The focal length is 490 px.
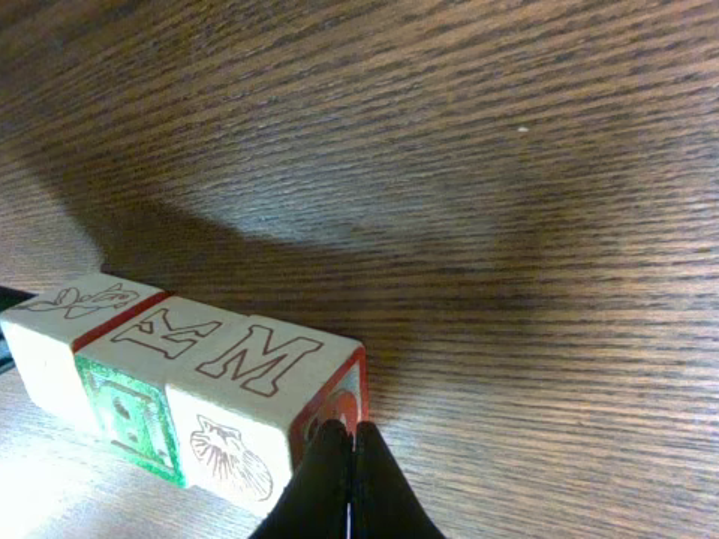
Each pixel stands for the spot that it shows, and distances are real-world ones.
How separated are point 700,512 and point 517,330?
0.04 m

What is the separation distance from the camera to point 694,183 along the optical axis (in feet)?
0.22

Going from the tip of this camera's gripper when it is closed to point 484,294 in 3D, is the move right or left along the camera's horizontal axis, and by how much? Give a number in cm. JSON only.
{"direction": "right", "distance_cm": 2.6}

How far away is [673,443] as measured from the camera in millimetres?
84

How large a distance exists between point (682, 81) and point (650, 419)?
5.5 cm

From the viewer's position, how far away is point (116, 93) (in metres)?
0.11

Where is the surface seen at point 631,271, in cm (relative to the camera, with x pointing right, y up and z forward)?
(4.2, 0.0, 7.6)

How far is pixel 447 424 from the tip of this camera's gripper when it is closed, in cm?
2.4

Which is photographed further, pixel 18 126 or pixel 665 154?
pixel 18 126

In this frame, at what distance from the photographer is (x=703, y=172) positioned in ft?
0.22

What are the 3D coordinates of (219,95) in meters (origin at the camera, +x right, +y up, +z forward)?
(-0.029, 0.036, 0.099)

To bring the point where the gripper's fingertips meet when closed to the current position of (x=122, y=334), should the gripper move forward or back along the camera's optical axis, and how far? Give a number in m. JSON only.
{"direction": "forward", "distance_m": 0.020}

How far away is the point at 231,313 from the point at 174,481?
4.0 cm

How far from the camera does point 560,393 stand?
90mm

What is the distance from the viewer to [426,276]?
0.307 ft

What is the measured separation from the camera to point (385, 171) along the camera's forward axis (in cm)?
8.9

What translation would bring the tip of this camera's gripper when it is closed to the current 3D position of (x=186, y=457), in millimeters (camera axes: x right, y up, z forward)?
(-34, -5, 7)

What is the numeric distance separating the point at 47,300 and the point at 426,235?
0.344 feet

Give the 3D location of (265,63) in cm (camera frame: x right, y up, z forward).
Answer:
(-1.8, 3.9, 9.1)

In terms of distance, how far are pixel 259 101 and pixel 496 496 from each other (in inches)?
3.86

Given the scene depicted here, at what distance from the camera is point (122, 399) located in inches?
4.14

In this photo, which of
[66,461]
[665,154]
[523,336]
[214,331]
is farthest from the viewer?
[66,461]

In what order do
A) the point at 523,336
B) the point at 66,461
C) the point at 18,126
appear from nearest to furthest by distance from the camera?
1. the point at 523,336
2. the point at 18,126
3. the point at 66,461

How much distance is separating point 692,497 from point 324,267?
0.262 feet

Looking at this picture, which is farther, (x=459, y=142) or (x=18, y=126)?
(x=18, y=126)

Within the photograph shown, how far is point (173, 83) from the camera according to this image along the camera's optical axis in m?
0.10

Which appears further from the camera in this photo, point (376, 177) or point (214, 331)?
point (214, 331)
